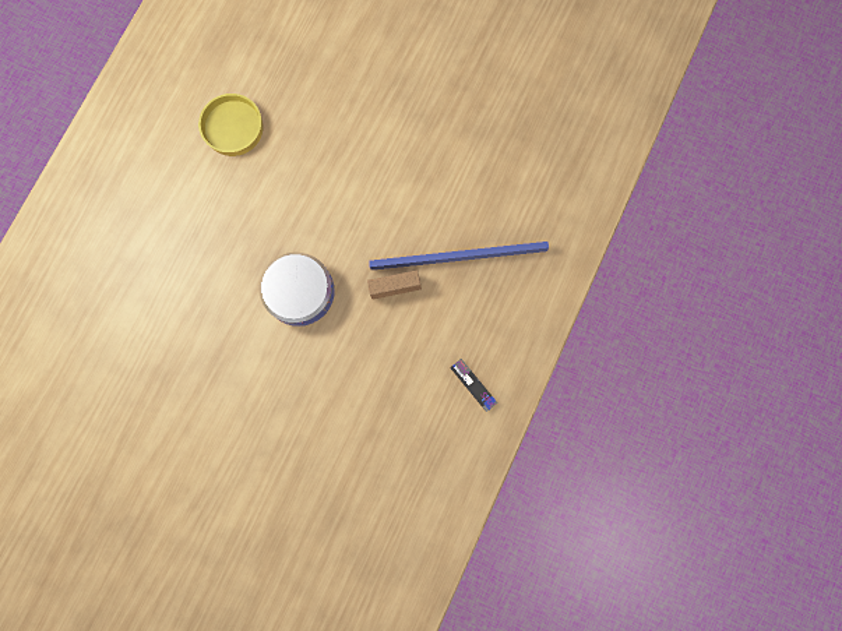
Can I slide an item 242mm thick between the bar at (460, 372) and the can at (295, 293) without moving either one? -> no
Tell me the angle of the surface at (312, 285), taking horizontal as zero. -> 0 degrees
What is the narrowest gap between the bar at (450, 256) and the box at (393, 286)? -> 12mm
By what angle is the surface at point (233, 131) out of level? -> 0 degrees
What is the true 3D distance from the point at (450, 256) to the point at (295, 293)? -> 189mm
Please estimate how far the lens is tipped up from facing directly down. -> 10 degrees
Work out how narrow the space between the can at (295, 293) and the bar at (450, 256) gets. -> 48mm
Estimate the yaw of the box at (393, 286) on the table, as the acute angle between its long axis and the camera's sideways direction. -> 12 degrees
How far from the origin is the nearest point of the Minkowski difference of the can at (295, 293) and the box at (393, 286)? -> 42mm
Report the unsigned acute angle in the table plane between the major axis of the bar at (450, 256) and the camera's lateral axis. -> 6 degrees
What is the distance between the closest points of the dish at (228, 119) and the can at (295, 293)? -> 150mm
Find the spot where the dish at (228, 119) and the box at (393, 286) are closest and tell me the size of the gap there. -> 230mm
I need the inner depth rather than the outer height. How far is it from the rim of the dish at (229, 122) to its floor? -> 13mm
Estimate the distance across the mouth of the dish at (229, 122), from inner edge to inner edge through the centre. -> 73mm
